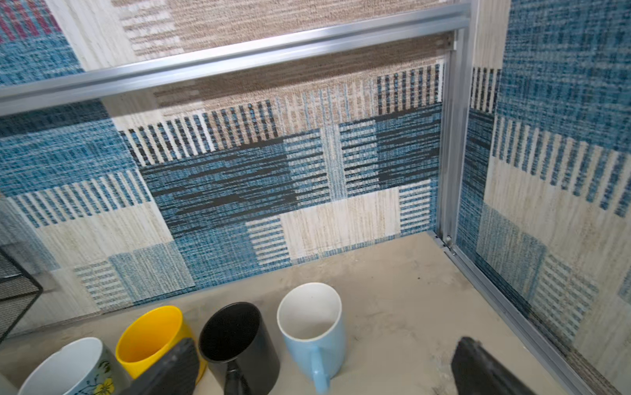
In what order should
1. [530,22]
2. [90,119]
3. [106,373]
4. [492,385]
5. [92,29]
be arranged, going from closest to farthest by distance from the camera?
[492,385], [530,22], [106,373], [92,29], [90,119]

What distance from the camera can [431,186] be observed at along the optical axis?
0.55m

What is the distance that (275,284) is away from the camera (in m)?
0.52

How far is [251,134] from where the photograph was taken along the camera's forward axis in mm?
471

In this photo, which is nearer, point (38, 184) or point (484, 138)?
point (484, 138)

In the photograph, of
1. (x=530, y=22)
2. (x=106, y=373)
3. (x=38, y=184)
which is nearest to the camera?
(x=530, y=22)

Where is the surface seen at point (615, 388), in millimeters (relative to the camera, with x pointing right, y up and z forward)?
(353, -210, 290)

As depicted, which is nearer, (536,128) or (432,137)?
(536,128)

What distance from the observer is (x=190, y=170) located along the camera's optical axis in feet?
1.59

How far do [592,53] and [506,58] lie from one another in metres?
0.11

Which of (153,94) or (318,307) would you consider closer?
(318,307)

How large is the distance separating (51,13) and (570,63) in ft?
2.06

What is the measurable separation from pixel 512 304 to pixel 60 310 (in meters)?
0.87

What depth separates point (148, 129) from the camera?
44.5cm

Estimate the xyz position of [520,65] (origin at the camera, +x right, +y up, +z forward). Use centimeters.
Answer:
(26.4, 15.8, 33.4)

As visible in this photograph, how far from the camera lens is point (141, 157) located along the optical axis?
1.518 ft

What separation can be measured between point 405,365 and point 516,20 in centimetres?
44.1

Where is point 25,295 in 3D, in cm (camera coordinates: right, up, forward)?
(-53.1, -16.8, 49.9)

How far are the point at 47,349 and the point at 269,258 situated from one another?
0.43 m

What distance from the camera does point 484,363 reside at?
72mm

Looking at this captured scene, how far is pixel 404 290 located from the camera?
45.5 centimetres

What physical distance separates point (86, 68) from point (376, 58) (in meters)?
0.43

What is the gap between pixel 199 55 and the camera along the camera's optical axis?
362 mm
